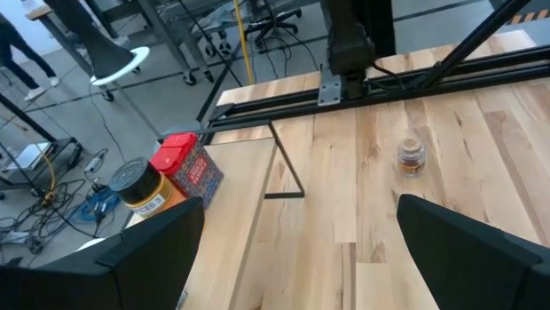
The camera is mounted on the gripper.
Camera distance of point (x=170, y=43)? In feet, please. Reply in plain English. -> It's about 8.5 feet away.
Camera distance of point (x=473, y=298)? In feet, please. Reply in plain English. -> It's about 0.2 feet away.
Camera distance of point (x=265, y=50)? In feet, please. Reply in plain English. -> It's about 9.2 feet away.
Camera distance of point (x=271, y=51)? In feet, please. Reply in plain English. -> It's about 9.1 feet away.
